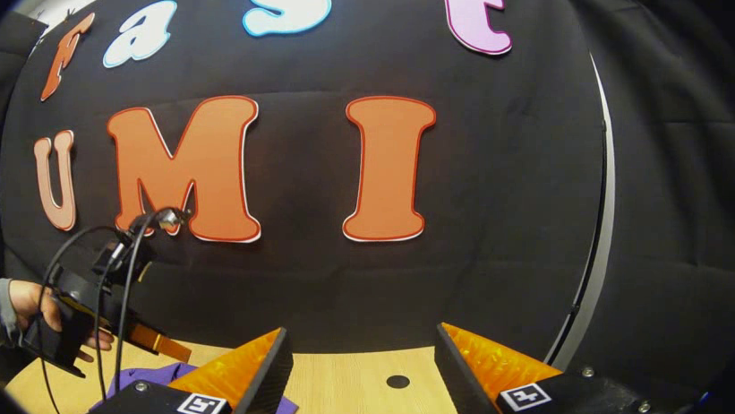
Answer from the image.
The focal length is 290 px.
Question: What's the z-distance of the spot at pixel [243, 12] from the camera? (Unit: centimeters) Roughly is fine.
Answer: 39

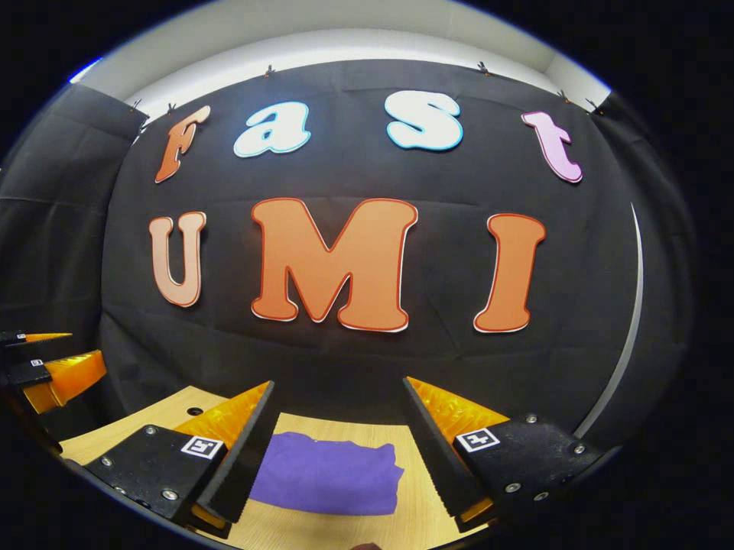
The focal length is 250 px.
Question: What's the z-distance of the spot at pixel [379, 223] from the camera? (Unit: centimeters) Roughly is fine.
Answer: 46

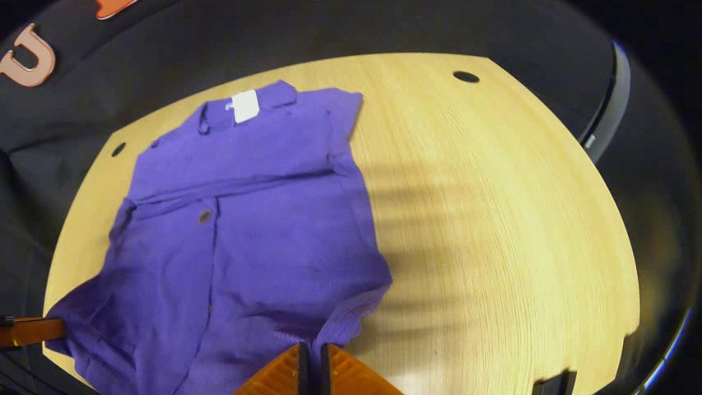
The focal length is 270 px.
Question: What's the z-distance of the spot at pixel [124, 227] from the camera? (Unit: centimeters) Roughly is fine.
Answer: 29

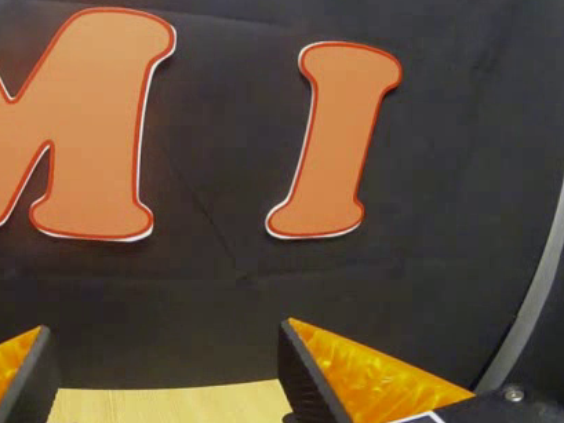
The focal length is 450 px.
Question: What's the z-distance of the spot at pixel [240, 201] from the camera? (Unit: centimeters) Roughly is fine.
Answer: 54

